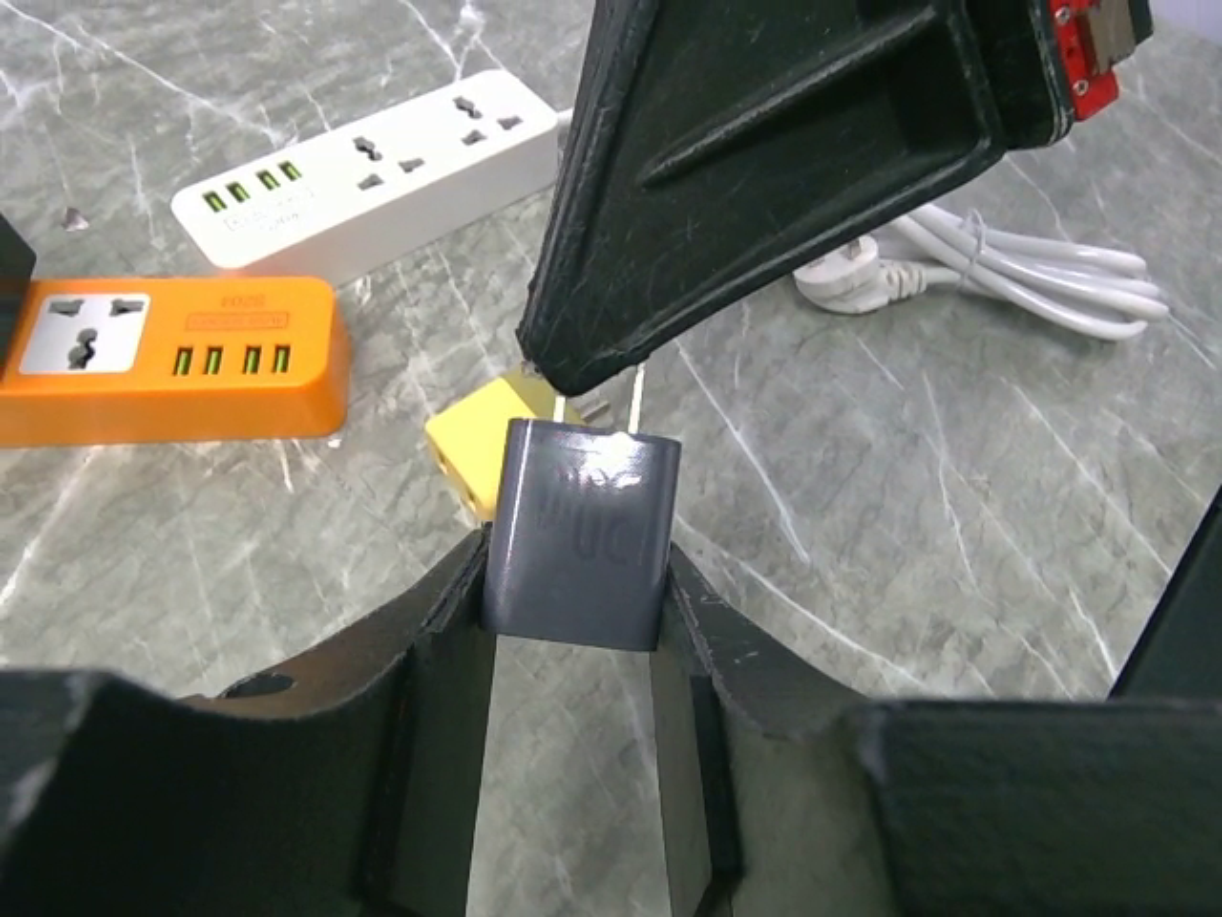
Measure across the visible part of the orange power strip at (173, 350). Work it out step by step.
Physical size ≈ 5.7 cm
Edges: (172, 278), (176, 441)
Apparent size = √((176 − 172)² + (441 − 278)²) = 163 px
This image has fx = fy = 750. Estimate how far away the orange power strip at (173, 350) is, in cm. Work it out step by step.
Distance = focal length × physical size / apparent size = 750 × 5.7 / 163 = 26.2 cm
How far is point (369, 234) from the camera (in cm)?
29.7
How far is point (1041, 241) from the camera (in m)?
0.301
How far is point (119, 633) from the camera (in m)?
0.229
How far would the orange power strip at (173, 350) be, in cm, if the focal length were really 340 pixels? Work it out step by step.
Distance = focal length × physical size / apparent size = 340 × 5.7 / 163 = 11.9 cm
